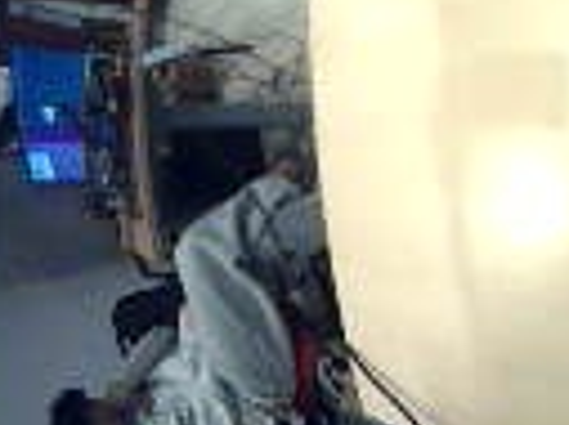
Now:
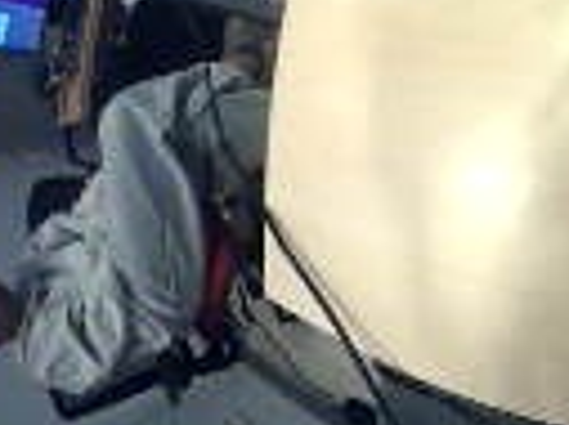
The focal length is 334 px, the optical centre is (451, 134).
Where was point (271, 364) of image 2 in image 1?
[365, 424]
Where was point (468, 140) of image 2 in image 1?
[481, 334]
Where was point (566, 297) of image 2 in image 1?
[562, 420]
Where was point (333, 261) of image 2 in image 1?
[408, 395]
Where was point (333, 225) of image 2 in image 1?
[403, 375]
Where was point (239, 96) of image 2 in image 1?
[293, 209]
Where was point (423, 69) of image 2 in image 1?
[440, 286]
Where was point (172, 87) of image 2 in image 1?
[231, 217]
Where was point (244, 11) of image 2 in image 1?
[277, 122]
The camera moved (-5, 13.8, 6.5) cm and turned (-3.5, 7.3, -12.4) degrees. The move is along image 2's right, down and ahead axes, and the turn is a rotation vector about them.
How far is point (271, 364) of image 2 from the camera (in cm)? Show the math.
Match in image 1: (365, 424)
Lens distortion: too large to triangulate
Estimated depth ≈ 141.6 cm
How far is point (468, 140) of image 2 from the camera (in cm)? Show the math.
Match in image 1: (481, 334)
Lens distortion: too large to triangulate
Estimated depth ≈ 18.4 cm
